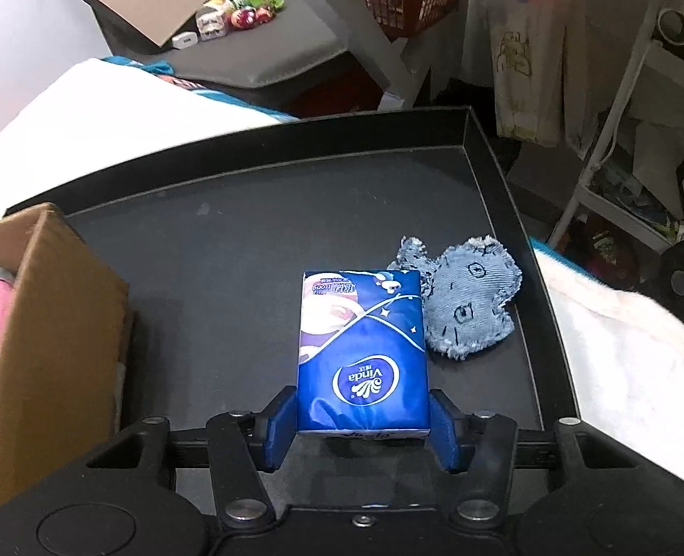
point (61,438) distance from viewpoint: 128 millimeters
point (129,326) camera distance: 208 millimeters
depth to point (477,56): 616 millimeters
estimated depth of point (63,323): 145 millimeters
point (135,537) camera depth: 44 millimeters
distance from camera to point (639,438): 142 millimeters
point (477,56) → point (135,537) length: 778 millimeters
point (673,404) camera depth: 146 millimeters
